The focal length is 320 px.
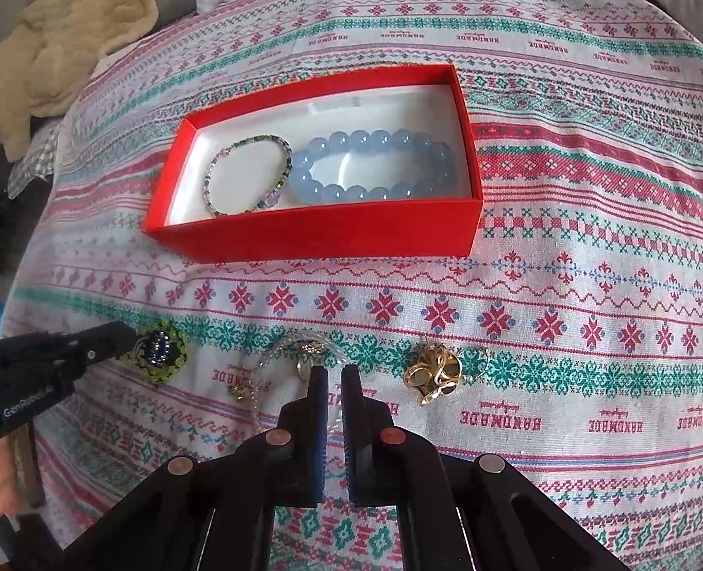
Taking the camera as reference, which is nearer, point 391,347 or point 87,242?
point 391,347

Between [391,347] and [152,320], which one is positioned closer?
[391,347]

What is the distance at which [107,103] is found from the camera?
0.351m

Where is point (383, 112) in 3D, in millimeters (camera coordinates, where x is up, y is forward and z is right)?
(95, 156, 19)

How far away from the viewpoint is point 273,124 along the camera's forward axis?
176 mm

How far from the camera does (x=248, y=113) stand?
0.584 feet

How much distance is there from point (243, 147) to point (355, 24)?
0.638ft

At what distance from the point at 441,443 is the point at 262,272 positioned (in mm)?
136

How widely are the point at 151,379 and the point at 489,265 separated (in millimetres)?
221

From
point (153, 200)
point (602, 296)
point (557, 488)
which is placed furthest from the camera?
point (153, 200)

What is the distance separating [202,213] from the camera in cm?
17.2

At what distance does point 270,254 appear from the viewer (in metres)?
0.179

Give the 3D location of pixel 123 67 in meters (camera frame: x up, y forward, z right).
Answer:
(0.378, 0.339, -0.380)

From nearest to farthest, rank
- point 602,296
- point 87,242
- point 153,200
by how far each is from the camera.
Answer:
point 602,296 → point 153,200 → point 87,242

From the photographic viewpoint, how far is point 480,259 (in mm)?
158

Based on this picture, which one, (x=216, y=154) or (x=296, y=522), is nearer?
(x=296, y=522)

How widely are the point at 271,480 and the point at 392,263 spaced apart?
12.3 centimetres

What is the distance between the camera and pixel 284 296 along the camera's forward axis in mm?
174

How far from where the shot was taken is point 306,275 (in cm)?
17.3

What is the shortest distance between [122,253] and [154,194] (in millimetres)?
90

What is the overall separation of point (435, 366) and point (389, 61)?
23.4 centimetres

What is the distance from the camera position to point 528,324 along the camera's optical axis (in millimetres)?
138

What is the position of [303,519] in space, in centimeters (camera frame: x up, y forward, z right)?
(-11.5, 12.5, -2.2)
